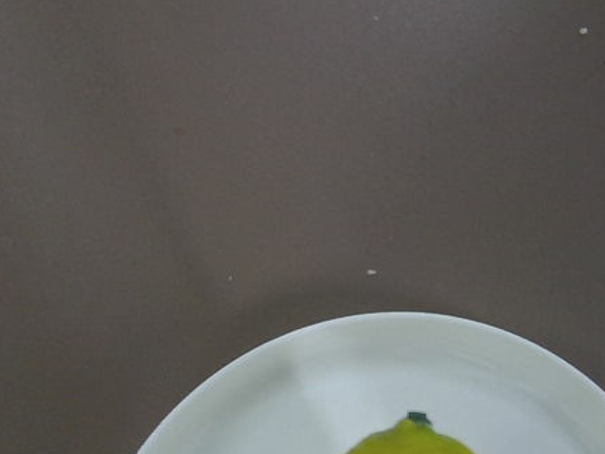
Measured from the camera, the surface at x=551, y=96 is 22.9 centimetres away.
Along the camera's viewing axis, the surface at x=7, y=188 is 22.1 centimetres out.
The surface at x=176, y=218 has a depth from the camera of 22.0 centimetres.
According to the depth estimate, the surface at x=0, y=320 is 21.4 centimetres from the camera.
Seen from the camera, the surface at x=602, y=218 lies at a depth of 22.2 centimetres.
